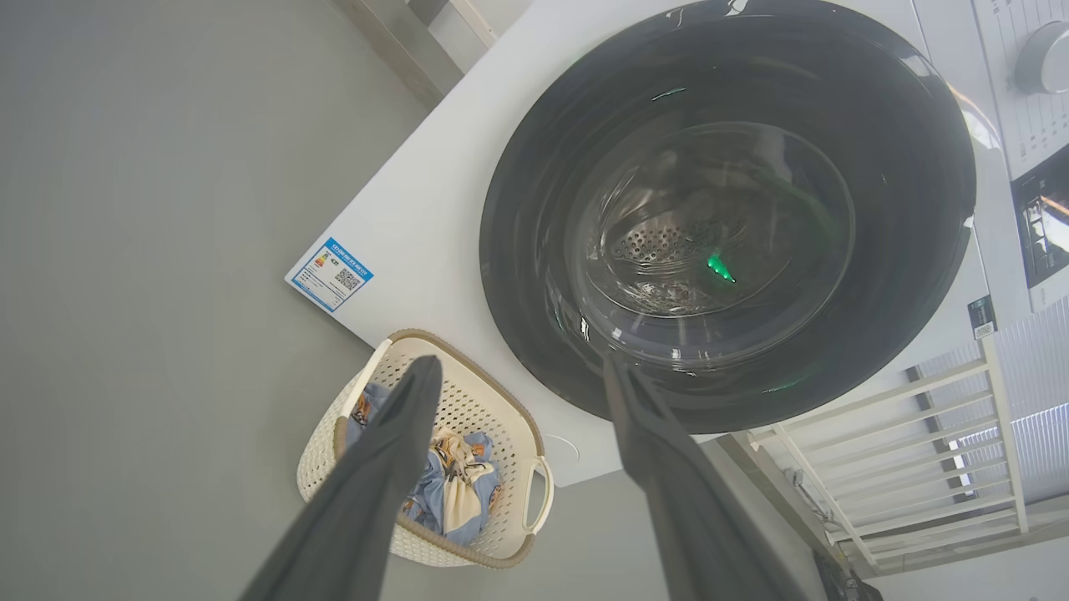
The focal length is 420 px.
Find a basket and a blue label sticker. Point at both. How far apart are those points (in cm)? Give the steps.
Basket: at (477, 403), depth ≈ 60.3 cm
Blue label sticker: at (331, 276), depth ≈ 51.9 cm
Offset across the image ≈ 25.0 cm
Depth offset = 60.3 - 51.9 = 8.4 cm
Distance = √(offset across the image² + depth offset²) = √(25.0² + 8.4²) = 26.4 cm
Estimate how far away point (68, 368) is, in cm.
34.7
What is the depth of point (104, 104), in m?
0.48
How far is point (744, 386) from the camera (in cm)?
51.6
